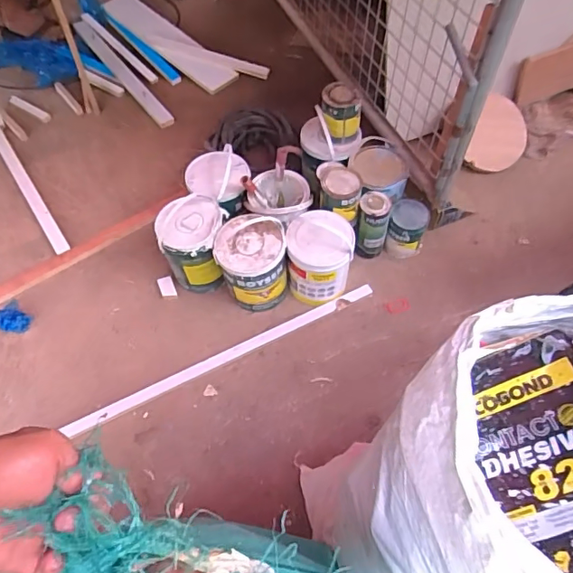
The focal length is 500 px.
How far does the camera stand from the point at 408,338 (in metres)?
1.341

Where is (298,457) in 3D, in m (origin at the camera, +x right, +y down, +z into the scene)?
(0.029, 0.405, 1.193)

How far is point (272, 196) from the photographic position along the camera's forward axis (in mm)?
1441

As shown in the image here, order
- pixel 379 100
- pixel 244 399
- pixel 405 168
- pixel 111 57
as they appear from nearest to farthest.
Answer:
pixel 244 399
pixel 405 168
pixel 379 100
pixel 111 57

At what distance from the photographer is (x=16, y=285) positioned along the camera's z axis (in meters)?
1.445

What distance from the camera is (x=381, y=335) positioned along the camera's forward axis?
53.40 inches

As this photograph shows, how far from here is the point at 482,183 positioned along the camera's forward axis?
1685 millimetres

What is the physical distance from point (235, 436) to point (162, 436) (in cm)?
18.0

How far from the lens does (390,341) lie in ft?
4.396

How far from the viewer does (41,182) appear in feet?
5.799

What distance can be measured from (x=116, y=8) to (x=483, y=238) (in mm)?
1761

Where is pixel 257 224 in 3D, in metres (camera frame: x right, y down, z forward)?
(-0.075, -0.159, 1.288)

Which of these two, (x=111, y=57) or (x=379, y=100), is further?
(x=111, y=57)

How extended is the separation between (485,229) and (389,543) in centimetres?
119.8

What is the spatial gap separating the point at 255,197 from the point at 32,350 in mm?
738

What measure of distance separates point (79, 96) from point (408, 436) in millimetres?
2006

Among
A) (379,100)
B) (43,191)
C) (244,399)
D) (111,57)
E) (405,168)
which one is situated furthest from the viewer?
(111,57)

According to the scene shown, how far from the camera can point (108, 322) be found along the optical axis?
1408mm

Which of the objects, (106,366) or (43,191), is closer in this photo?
(106,366)

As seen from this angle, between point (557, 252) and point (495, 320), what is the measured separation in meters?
1.091

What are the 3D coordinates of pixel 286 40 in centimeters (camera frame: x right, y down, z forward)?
(-0.2, -105.2, 213.7)

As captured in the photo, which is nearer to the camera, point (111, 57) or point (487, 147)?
point (487, 147)

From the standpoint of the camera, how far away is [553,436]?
50.7 cm
